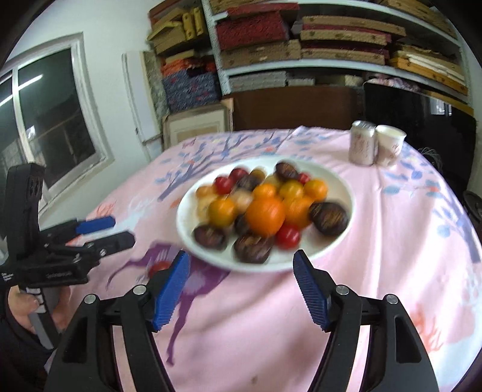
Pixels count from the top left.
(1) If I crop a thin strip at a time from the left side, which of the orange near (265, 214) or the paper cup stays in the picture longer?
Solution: The paper cup
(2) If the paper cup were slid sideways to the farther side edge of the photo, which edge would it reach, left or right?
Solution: Left
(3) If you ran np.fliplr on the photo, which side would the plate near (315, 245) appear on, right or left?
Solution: Left
